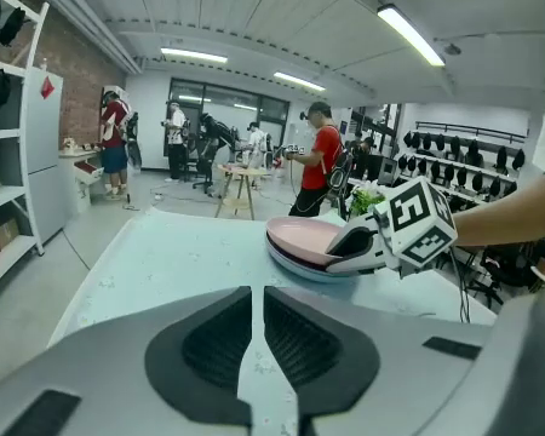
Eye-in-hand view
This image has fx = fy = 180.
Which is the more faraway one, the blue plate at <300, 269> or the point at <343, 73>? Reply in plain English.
Of the pair the blue plate at <300, 269> and the point at <343, 73>, the one farther out is the point at <343, 73>.
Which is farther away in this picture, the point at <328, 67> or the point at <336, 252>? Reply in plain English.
Between the point at <328, 67> and the point at <336, 252>, the more distant from the lens is the point at <328, 67>.
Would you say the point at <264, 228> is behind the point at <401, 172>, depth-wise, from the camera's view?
nope
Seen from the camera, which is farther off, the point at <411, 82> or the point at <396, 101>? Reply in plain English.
Of the point at <411, 82> and the point at <396, 101>, the camera is farther from the point at <396, 101>.
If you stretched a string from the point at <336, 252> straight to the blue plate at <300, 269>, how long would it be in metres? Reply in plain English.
As the crow flies, the point at <336, 252> to the blue plate at <300, 269> is 0.07 meters.
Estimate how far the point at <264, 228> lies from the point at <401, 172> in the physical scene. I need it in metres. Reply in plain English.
In the real scene, the point at <401, 172> and the point at <264, 228> are separated by 3.55 meters, point to point.
